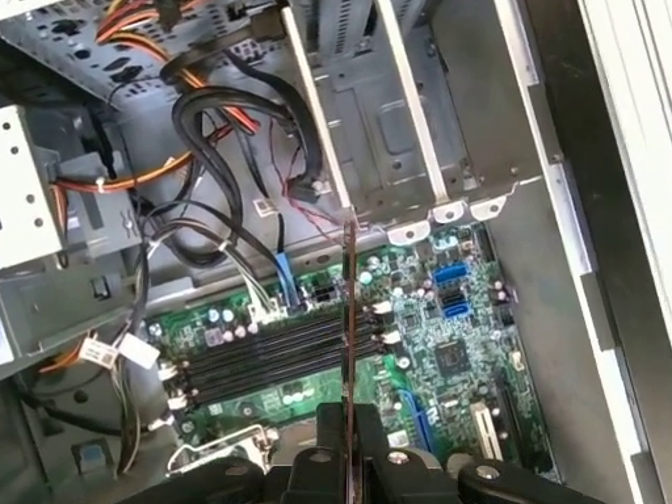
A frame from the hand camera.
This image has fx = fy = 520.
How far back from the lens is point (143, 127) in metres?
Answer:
0.355 metres
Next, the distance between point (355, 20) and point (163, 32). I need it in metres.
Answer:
0.106 metres
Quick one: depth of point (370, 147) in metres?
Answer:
0.368 metres
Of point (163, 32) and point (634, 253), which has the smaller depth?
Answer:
point (634, 253)
